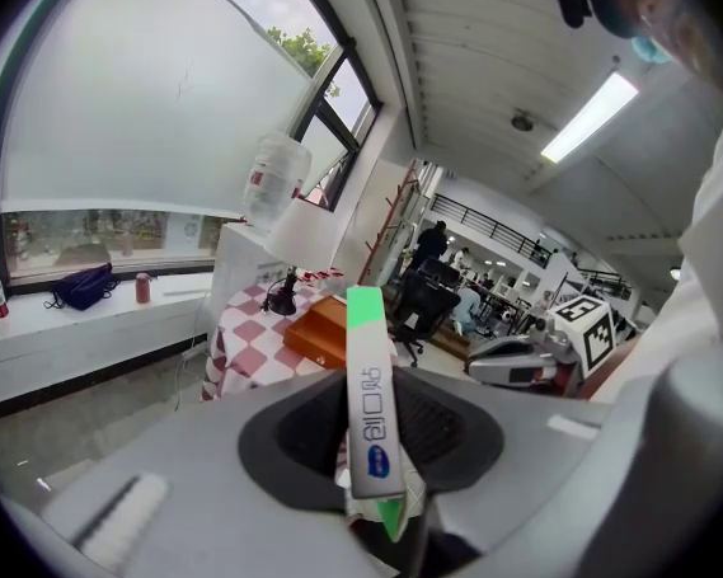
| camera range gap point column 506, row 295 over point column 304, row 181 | 248 centimeters |
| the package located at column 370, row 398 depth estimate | 10 centimeters |
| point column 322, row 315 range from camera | 59 centimeters |
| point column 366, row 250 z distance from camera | 211 centimeters |
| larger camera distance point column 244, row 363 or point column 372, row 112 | point column 372, row 112 |
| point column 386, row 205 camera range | 196 centimeters |
